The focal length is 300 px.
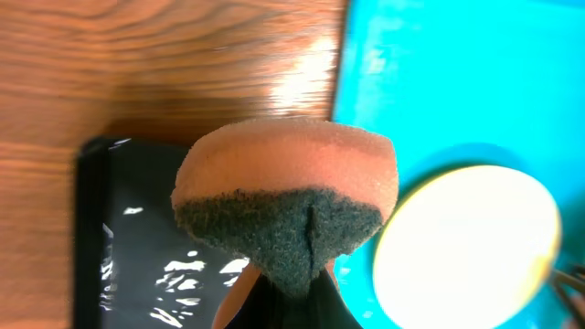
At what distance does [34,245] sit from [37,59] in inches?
5.92

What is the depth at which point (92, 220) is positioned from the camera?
243 millimetres

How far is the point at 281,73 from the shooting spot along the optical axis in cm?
23.6

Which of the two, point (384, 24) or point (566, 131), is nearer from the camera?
point (384, 24)

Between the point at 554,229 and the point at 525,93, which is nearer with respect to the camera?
the point at 525,93

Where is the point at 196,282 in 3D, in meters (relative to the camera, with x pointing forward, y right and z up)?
(0.271, -0.090, -0.108)

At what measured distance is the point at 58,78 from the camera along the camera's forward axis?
0.215m

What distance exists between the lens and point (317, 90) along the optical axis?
0.798ft

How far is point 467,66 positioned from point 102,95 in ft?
0.976

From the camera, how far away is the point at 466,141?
0.273 metres

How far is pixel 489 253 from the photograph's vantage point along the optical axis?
1.005 ft

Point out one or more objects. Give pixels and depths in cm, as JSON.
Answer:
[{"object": "sponge", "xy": [285, 197], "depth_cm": 6.6}]

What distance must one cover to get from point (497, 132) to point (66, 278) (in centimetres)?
41.1

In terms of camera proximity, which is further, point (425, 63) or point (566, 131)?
point (566, 131)

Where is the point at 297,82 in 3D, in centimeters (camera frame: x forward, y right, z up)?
(23.9, 0.3, 6.7)

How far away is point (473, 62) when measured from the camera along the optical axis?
0.831 feet

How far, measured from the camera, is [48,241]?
24.6cm

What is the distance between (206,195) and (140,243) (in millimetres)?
226
